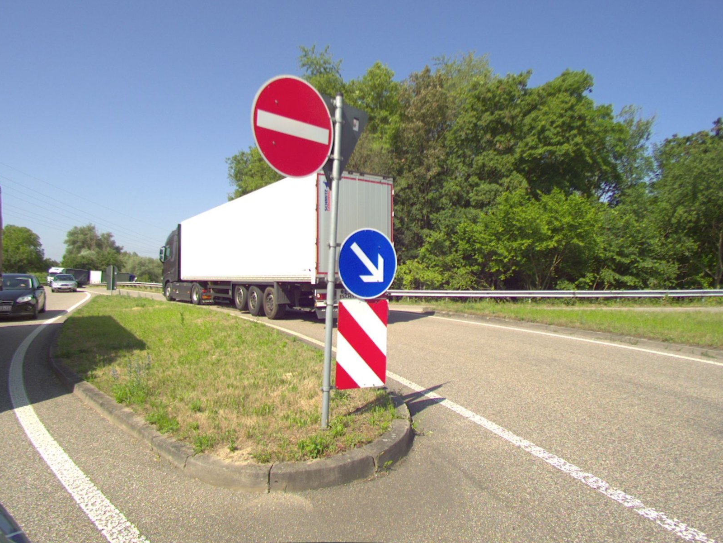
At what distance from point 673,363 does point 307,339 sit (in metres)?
6.56

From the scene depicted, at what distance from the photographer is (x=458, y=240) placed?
104 feet

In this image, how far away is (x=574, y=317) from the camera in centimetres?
1290

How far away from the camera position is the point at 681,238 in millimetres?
27886

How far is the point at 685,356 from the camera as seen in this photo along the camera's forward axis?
804 centimetres

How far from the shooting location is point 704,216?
27.2 m

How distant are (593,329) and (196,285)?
689 inches

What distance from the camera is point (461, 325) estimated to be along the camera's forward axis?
12.7 metres

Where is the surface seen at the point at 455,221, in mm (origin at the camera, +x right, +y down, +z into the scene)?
(6599, -3461, 32328)

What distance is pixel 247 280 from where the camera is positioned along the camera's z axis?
15.0 meters

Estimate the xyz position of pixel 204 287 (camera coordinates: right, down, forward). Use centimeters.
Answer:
(-698, 69, 1961)

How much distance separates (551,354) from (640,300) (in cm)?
1999

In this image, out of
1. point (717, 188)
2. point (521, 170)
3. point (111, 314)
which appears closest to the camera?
point (111, 314)

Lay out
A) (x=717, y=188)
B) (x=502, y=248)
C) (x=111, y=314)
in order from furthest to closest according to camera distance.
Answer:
(x=502, y=248)
(x=717, y=188)
(x=111, y=314)

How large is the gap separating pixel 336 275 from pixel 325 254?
0.55 m

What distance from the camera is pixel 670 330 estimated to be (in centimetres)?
1030

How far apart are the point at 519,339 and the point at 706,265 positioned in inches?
1079

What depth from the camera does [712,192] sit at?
2650 centimetres

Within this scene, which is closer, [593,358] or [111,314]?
[593,358]

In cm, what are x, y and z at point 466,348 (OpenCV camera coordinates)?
(198, 141, 869)

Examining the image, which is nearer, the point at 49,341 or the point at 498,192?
the point at 49,341

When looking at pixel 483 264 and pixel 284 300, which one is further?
pixel 483 264

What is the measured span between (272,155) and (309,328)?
8.79 meters
